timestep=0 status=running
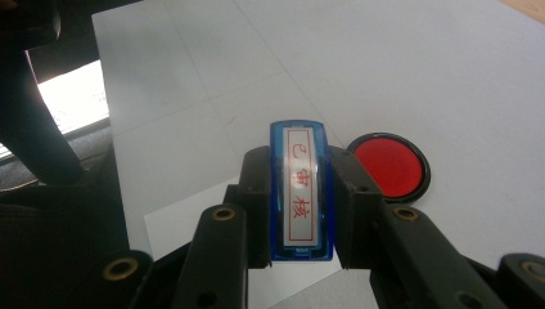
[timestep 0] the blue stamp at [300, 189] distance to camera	3.5 inches.
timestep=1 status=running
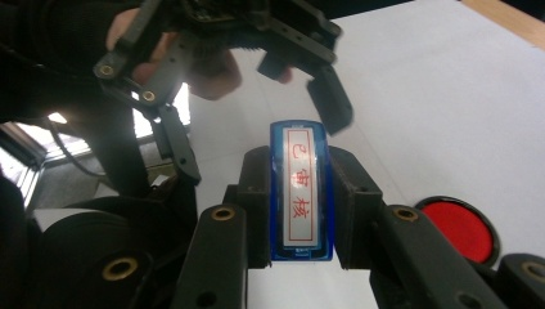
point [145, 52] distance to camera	5.8 inches.
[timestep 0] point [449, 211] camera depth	8.5 inches.
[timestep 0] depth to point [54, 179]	17.4 inches.
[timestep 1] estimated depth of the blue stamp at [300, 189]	3.5 inches.
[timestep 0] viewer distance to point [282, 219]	3.4 inches.
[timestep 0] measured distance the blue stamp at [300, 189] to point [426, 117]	9.1 inches.
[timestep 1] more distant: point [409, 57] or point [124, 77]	Point [409, 57].
